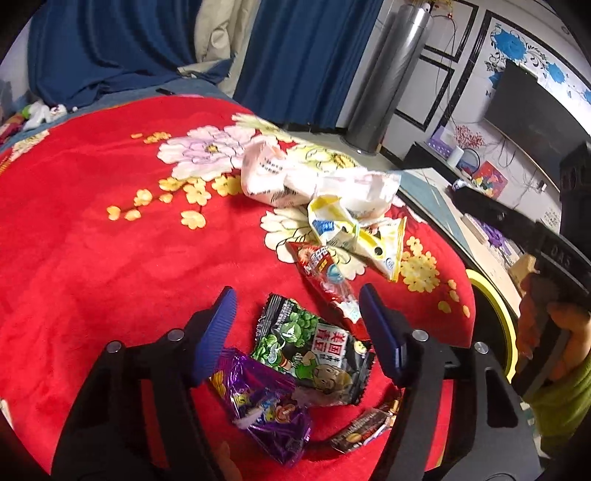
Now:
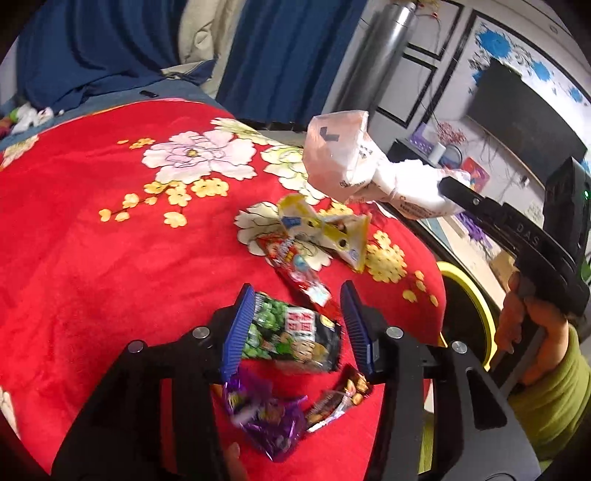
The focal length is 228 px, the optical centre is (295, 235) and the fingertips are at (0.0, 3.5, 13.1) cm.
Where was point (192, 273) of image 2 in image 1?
[212, 281]
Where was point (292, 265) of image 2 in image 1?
[325, 275]
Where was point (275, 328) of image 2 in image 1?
[299, 344]
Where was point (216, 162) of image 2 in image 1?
[238, 158]
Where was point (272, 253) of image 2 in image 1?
[303, 259]
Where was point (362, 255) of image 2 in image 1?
[397, 263]
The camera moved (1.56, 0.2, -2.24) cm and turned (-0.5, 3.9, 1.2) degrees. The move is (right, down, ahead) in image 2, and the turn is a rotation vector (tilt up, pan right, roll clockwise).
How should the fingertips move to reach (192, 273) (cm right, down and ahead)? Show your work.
Match in image 1: (212, 281)
Lens distortion: too large to triangulate
Estimated depth ≈ 17.1 cm
Right of the camera ≈ -8.4 cm
Down from the camera ≈ 3.1 cm
From the fingertips = (right, down, depth) - fingertips = (-8.4, 3.1, 17.1) - (0.0, 3.5, 13.1) = (-8.4, -0.4, 4.0) cm
Between the fingers? no
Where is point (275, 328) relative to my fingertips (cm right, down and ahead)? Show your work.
Match in image 1: (299, 344)
Lens distortion: too large to triangulate
Estimated depth ≈ 14.3 cm
Right of the camera ≈ -1.3 cm
Down from the camera ≈ 6.1 cm
From the fingertips = (right, down, depth) - fingertips = (-1.3, 6.1, 14.3) - (0.0, 3.5, 13.1) = (-1.3, 2.6, 1.2) cm
Between the fingers? no
